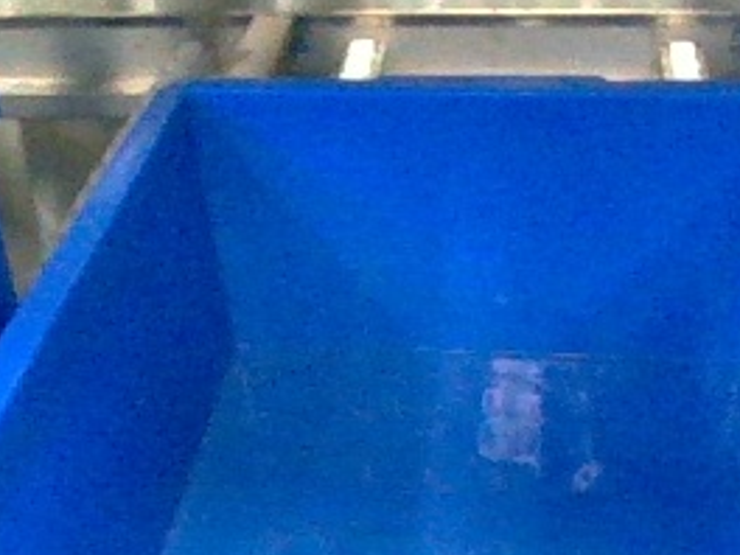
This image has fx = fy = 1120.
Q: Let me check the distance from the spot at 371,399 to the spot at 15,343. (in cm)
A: About 27.5 cm apart.
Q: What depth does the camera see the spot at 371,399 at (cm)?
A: It's 67.8 cm away.
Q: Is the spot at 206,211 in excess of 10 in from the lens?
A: yes
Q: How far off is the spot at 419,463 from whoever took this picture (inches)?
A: I'd say 24.6 in.
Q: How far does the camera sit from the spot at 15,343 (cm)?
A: Depth: 44.7 cm.
